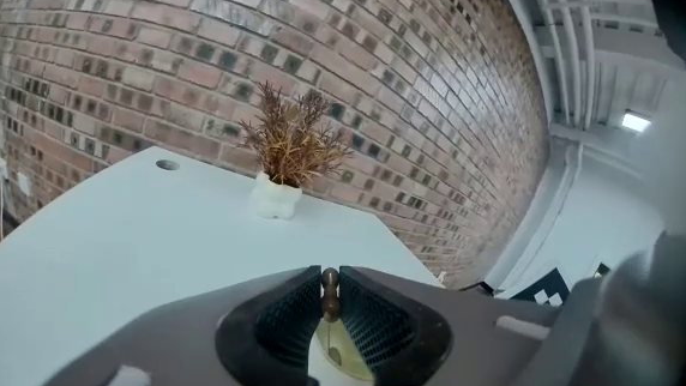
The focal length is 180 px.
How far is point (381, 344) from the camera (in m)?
0.06
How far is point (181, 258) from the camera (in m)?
0.18
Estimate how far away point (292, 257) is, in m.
0.29
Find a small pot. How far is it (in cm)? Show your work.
Position in the image: (271, 200)
Edges: (252, 190), (294, 208)
Apparent size = sqrt((294 - 252)**2 + (208 - 190)**2) = 46 px
Real size ~ 9.5 cm
Depth = focal length * real size / apparent size = 180 * 9.5 / 46 = 37.2 cm
